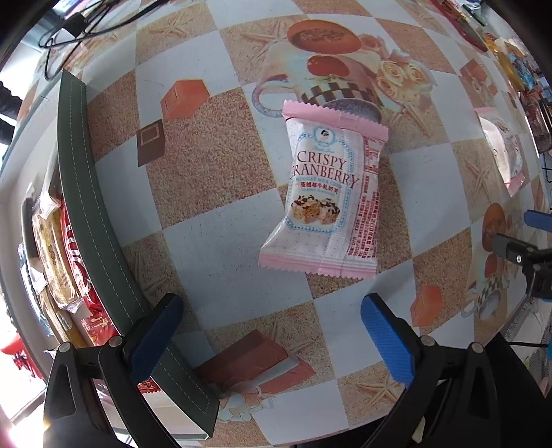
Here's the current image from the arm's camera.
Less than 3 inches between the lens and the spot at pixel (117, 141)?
no
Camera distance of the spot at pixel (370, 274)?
Close to 5.9 inches.
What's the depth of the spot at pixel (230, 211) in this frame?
Roughly 6.4 inches from the viewpoint.
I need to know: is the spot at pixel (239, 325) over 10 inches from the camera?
no
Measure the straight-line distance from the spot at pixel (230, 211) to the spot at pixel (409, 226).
Somewhere around 6.2 inches.
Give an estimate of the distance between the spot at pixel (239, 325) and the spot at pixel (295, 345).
It's about 2.1 inches.
